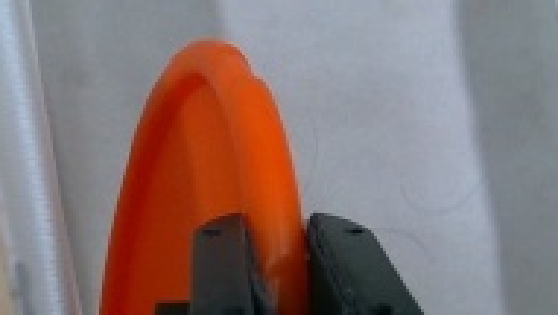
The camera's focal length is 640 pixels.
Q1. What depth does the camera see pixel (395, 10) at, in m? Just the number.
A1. 0.328

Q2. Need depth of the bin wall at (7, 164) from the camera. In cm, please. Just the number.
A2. 26.8

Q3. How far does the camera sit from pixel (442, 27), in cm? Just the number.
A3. 33.5

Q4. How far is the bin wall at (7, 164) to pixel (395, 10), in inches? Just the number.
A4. 7.9

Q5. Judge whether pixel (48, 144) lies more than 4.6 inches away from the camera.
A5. Yes

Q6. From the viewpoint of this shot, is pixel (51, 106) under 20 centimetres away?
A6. No

